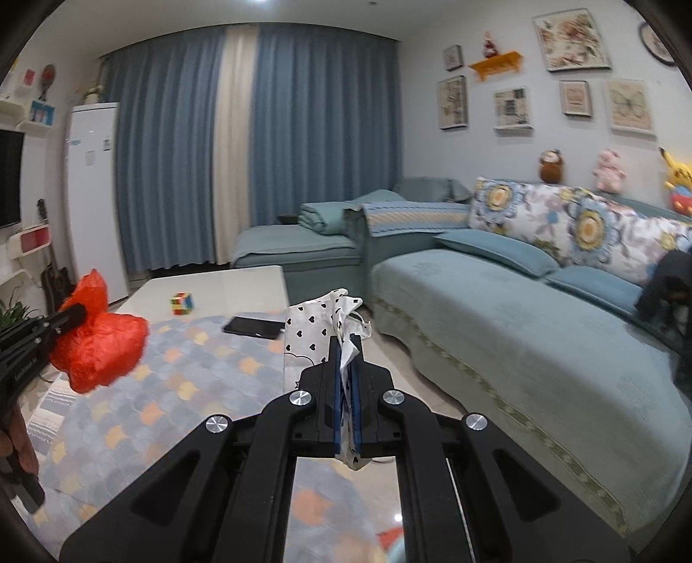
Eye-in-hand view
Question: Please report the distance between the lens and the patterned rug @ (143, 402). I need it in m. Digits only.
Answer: 0.36

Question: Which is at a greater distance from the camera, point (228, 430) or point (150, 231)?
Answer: point (150, 231)

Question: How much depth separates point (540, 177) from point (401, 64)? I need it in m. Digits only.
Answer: 0.99

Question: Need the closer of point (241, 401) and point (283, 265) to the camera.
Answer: point (241, 401)

